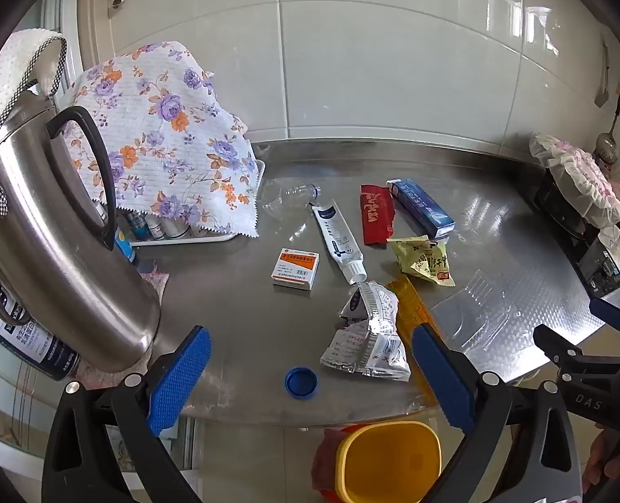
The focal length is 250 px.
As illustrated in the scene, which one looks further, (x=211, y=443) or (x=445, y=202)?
(x=211, y=443)

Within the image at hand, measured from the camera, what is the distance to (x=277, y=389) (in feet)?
0.727

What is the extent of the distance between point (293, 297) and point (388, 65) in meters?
0.487

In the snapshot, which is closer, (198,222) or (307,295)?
(307,295)

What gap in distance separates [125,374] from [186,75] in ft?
1.427

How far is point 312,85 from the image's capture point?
0.428 m

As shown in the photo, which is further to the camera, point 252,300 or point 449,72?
point 449,72

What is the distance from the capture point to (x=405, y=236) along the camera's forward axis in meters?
0.363

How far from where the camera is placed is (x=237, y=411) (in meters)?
0.204

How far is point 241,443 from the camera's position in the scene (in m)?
0.712

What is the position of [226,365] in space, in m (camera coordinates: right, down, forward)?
(-0.091, 0.123, 0.238)

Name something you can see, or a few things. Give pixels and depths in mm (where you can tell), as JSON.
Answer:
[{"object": "floral cloth", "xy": [167, 140], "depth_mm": 315}, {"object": "white tube", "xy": [338, 241], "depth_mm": 347}, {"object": "steel kettle", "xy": [58, 241]}, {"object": "steel counter", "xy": [240, 314], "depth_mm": 281}, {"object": "yellow snack bag", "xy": [425, 261], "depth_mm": 289}, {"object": "small orange-white box", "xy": [296, 269], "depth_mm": 303}]

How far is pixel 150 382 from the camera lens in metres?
0.064

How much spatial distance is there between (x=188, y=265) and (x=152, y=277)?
0.060 meters

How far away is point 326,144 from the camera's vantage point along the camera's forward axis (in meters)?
0.523

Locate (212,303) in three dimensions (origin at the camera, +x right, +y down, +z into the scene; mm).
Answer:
(-123, 65, 293)

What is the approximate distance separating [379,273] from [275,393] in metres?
0.196

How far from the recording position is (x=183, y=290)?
30.6 centimetres
